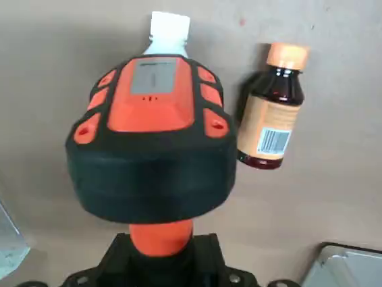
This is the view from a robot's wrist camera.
- Give me the longest visible dimension of the brown bottle near 270,118. In meters, please. Answer in a sentence.
- The object referred to as the brown bottle near 270,118 is roughly 0.099 m long.
- Distance between the white bottle near 169,28 and the brown bottle near 270,118 please
In meters, please. Answer in a sentence.
- The Euclidean distance from the white bottle near 169,28 to the brown bottle near 270,118 measures 0.102 m.
- From the camera's point of view, which is nearer: the brown bottle near 270,118 or the barcode scanner near 151,135? Answer in a sentence.
- Comparing the brown bottle near 270,118 and the barcode scanner near 151,135, the smaller distance from the camera belongs to the barcode scanner.
